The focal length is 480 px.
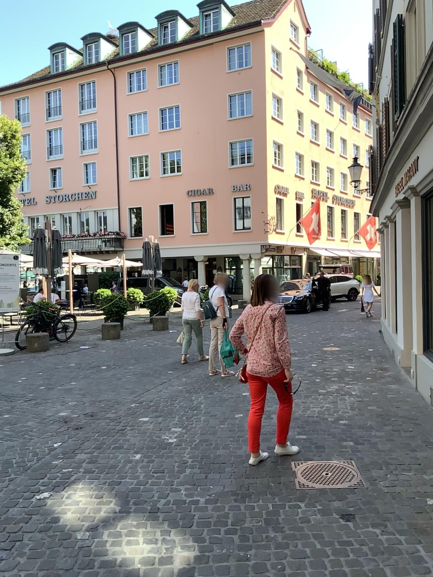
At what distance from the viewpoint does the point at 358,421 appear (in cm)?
494

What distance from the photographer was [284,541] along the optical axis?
111 inches

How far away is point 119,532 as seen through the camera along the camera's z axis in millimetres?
3021

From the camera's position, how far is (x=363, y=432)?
4.62 m

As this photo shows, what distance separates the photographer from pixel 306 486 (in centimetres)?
352

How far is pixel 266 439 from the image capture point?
14.9 ft

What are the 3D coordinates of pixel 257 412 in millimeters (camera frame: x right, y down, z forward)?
(342, 1083, 4152)

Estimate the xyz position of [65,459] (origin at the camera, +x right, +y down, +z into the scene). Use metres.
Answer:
(-1.34, 1.53, 4.25)

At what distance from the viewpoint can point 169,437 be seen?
15.6 ft

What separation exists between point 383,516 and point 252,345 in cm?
159

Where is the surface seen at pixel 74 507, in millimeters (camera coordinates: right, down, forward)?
(-1000, 1542, 3371)

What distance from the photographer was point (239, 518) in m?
3.11

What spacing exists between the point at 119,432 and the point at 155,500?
1.62m

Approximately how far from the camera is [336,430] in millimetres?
4707
